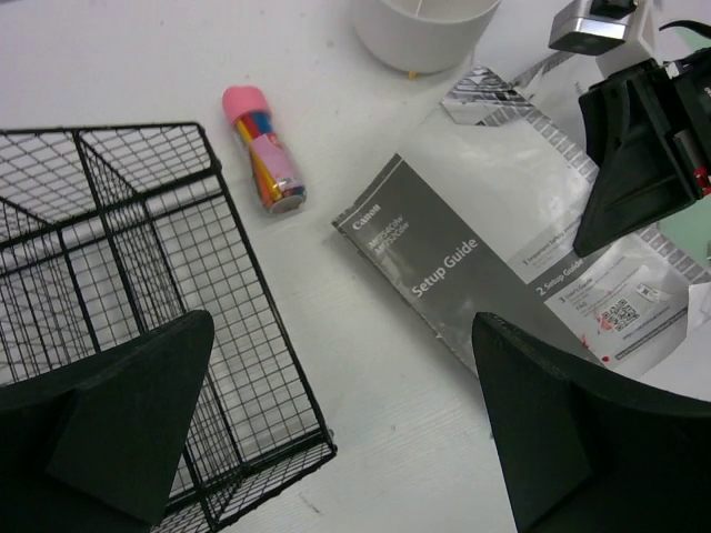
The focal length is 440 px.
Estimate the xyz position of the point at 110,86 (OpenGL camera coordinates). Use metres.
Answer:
(-0.251, 0.188, -0.434)

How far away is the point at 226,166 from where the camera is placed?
429 millimetres

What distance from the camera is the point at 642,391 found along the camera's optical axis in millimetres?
80

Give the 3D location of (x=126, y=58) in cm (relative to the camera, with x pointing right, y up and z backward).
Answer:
(-23.9, 22.0, -44.2)

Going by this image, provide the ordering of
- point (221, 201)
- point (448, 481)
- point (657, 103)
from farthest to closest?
point (221, 201) > point (448, 481) > point (657, 103)

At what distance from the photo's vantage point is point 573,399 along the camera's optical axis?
0.080 meters

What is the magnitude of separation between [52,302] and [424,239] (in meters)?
0.335

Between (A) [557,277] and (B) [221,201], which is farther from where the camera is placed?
(B) [221,201]

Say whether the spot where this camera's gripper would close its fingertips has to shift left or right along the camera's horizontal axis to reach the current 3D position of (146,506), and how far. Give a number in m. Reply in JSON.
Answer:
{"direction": "left", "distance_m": 0.046}

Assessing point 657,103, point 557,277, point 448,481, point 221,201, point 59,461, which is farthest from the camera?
point 221,201

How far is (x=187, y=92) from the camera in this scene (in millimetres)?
441

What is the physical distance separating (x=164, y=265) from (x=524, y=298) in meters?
0.315

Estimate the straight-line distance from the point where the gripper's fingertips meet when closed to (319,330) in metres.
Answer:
0.261

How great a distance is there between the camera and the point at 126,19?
1.477 feet

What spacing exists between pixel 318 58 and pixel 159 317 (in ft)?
1.022

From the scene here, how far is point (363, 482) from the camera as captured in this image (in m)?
0.383

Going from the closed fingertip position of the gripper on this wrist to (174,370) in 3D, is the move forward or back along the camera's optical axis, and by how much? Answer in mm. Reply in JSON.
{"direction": "back", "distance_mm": 28}

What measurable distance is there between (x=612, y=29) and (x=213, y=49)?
37.0 cm

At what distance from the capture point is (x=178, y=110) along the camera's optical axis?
0.436 meters

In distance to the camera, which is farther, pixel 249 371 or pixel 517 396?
pixel 249 371

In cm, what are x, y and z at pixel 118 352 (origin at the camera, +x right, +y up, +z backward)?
(-5.8, -1.9, -10.4)

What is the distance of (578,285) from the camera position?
0.325 meters

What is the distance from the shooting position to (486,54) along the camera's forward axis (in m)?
0.486

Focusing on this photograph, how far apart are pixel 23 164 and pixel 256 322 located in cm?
26.9

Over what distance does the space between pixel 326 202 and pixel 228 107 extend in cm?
12.8

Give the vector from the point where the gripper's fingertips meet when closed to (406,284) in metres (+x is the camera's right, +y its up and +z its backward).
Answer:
(0.046, 0.006, -0.219)

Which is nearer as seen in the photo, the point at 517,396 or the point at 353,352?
the point at 517,396
